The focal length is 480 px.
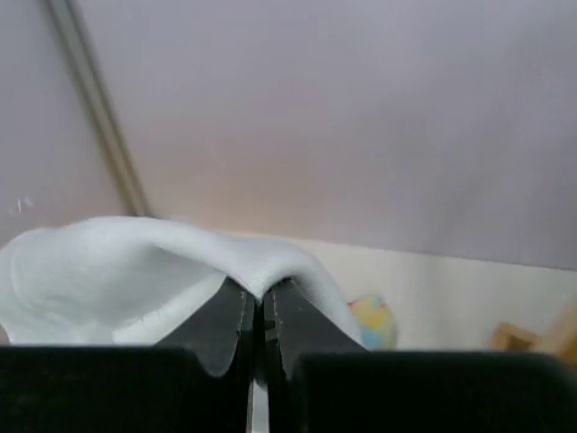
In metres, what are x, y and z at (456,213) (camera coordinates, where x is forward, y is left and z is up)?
(0.716, -0.249, 0.005)

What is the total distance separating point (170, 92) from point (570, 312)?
51.3 cm

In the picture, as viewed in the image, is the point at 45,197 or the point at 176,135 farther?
the point at 176,135

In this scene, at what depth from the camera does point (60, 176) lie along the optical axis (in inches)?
23.81

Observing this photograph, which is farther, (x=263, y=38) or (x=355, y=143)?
(x=355, y=143)

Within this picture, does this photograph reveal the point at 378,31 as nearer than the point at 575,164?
Yes

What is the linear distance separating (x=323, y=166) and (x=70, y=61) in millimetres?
362

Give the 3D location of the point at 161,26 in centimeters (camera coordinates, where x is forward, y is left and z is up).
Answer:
(55.0, 15.0, 22.5)

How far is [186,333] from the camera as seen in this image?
0.278ft

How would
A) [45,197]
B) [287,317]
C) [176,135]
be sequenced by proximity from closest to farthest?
[287,317] → [45,197] → [176,135]

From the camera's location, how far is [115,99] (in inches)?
25.55

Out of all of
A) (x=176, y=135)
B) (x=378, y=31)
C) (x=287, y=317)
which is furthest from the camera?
(x=176, y=135)

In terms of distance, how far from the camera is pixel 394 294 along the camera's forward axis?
2.454ft

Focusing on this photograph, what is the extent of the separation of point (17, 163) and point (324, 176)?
0.40 m

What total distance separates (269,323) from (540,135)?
23.31 inches

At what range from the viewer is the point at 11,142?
50.5cm

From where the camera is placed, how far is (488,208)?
2.281 feet

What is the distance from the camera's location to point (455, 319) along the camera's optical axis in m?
0.72

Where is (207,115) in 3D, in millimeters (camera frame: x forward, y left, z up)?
(646, 112, 139)

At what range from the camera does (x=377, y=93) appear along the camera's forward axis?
575mm

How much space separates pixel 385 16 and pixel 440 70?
9.2cm

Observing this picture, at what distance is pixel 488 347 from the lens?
2.269 ft

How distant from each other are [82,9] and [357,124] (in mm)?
365
